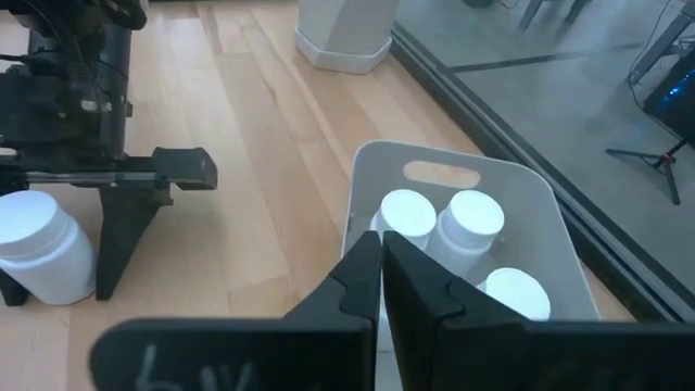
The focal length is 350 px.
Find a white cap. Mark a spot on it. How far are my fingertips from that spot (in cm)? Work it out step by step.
Where the fingertips would meet: at (380, 255), depth ≈ 10.9 cm
White cap: at (510, 286), depth ≈ 19.9 cm
Ahead = object depth - fingertip depth = 19.9 - 10.9 = 9.0 cm
Right of the fingertips ≈ 8.3 cm
Down from the fingertips ≈ 3.3 cm
Total distance = √(ahead² + right² + down²) = √(9.0² + 8.3² + 3.3²) = 12.7 cm
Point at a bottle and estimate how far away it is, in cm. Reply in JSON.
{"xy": [47, 251], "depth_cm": 19.6}
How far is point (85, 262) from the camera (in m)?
0.22
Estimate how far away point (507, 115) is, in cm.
209.9
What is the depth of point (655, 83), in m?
2.46
